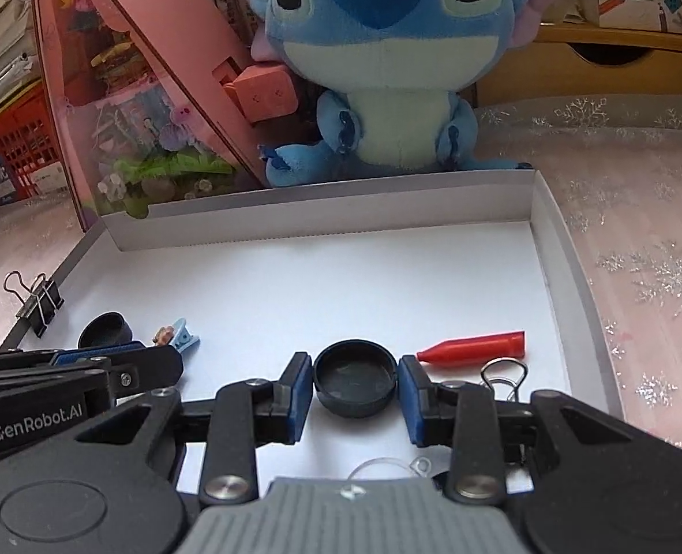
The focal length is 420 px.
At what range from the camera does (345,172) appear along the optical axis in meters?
0.25

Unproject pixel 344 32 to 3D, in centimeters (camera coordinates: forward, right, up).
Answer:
(19.4, 0.1, 12.4)

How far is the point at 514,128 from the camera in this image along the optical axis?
28.7cm

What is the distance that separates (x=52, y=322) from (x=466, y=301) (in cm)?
25.2

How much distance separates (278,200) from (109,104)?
15.2cm

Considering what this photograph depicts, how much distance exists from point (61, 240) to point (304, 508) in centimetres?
39.0

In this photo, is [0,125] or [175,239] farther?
[0,125]

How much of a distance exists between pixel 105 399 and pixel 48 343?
15.9 centimetres

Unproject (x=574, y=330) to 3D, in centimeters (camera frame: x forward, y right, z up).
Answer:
(15.4, 9.4, -2.2)

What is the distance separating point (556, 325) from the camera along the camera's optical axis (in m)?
0.17

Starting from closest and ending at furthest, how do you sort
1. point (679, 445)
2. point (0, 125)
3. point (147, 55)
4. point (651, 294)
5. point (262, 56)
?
1. point (679, 445)
2. point (651, 294)
3. point (147, 55)
4. point (262, 56)
5. point (0, 125)

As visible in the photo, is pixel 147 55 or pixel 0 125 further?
pixel 0 125

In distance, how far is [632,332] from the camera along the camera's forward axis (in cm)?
16.2

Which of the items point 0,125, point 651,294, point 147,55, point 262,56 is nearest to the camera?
point 651,294

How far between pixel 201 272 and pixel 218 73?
0.449 feet

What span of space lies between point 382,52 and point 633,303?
0.580ft

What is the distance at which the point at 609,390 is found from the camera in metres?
0.12

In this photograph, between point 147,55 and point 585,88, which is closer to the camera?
point 147,55

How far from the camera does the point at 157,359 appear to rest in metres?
0.17

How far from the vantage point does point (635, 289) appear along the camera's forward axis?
0.18 meters

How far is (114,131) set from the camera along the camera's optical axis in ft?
0.89

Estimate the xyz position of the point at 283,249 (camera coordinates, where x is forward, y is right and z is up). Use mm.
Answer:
(257, -35, 17)

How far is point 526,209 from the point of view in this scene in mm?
223
